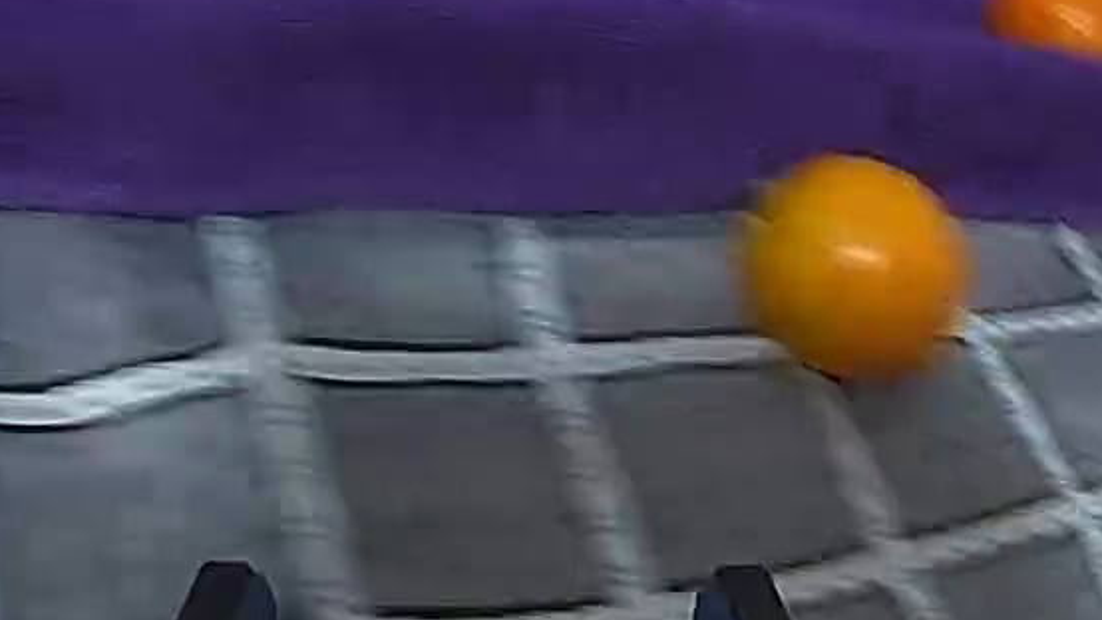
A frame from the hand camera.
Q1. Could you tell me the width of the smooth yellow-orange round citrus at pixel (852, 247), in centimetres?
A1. about 3.4 centimetres

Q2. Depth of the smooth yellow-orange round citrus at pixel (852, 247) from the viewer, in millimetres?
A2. about 167 millimetres

